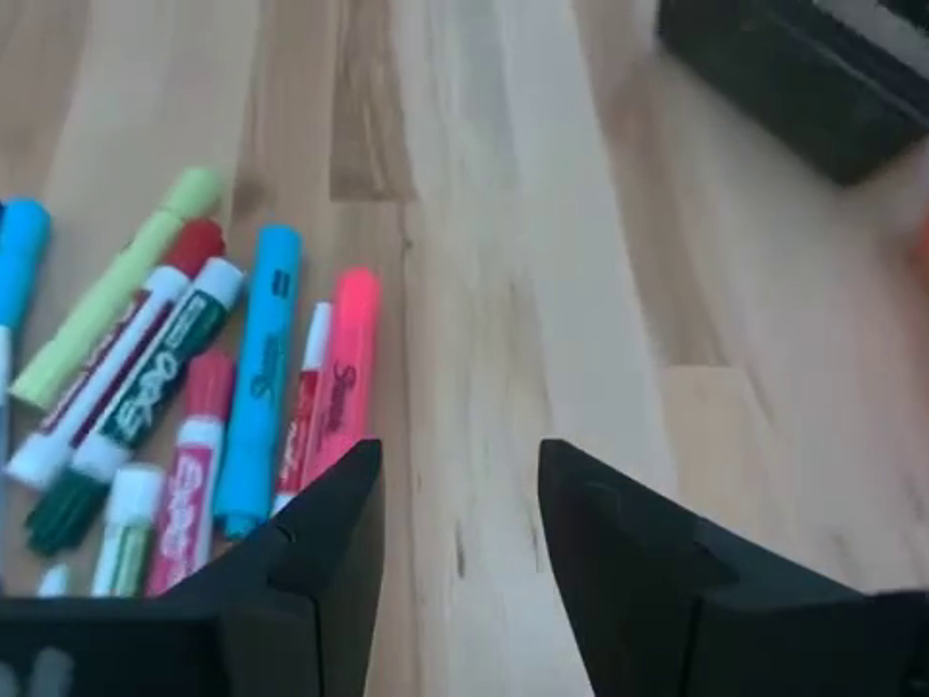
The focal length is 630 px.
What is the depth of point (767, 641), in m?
0.049
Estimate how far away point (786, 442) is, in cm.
23.5
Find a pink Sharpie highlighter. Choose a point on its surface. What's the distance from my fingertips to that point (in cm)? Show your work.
Where the fingertips would meet: at (462, 458), depth ≈ 10.9 cm
Pink Sharpie highlighter: at (345, 386), depth ≈ 22.7 cm
Ahead = object depth - fingertip depth = 22.7 - 10.9 = 11.8 cm
Right of the fingertips ≈ -3.1 cm
Down from the fingertips ≈ -0.6 cm
Distance = √(ahead² + right² + down²) = √(11.8² + (-3.1)² + (-0.6)²) = 12.2 cm
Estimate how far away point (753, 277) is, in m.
0.269
